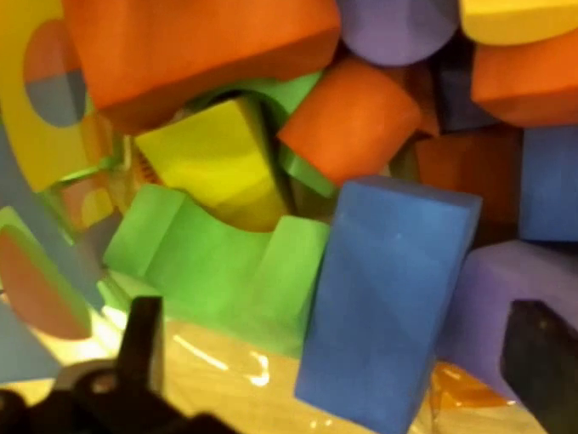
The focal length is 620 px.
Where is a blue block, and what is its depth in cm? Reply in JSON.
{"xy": [404, 222], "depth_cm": 18.4}
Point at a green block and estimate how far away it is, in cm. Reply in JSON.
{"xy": [230, 276], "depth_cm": 22.6}
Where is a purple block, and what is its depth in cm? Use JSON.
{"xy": [396, 3], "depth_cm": 17.9}
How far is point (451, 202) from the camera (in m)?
0.181
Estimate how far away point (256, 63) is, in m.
0.184
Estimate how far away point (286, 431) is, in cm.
28.0
